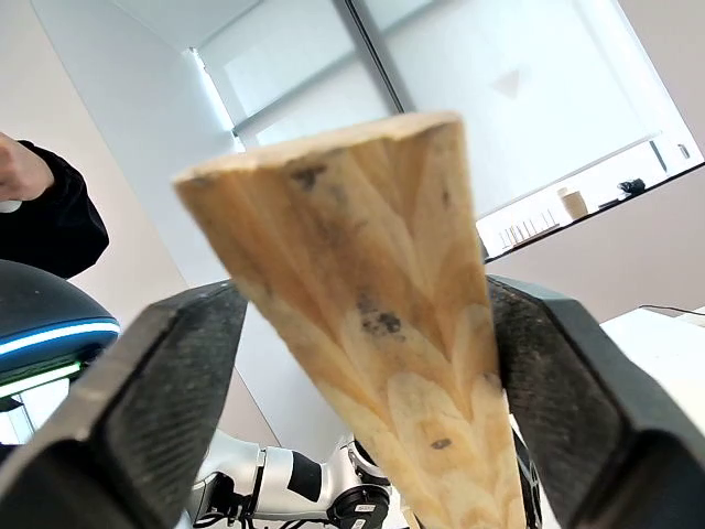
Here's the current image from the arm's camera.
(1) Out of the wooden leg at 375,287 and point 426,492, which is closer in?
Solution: The closer one is the wooden leg at 375,287.
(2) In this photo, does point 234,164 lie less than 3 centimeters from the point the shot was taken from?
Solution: No.
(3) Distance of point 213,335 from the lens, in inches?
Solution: Maybe 3.0 inches.
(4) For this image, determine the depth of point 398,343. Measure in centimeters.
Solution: Its depth is about 6.9 centimeters.
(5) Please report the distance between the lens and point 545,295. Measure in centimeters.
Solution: Close to 6.9 centimeters.
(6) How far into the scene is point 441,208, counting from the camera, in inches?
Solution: The depth is 2.4 inches.
